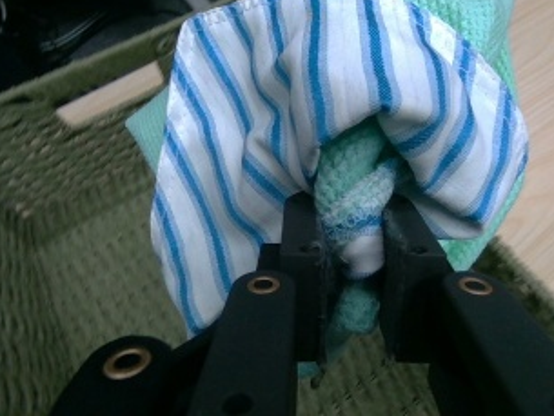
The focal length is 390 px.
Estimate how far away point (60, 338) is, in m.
0.292
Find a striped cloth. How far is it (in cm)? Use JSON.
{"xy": [311, 57], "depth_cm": 8.3}
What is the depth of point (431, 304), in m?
0.078
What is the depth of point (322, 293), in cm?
8.0
